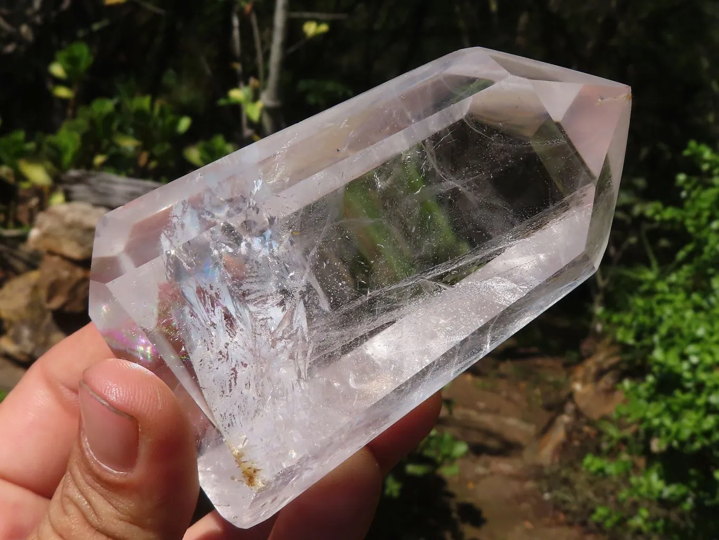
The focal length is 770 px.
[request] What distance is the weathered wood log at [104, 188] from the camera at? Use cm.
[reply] 234.2 cm
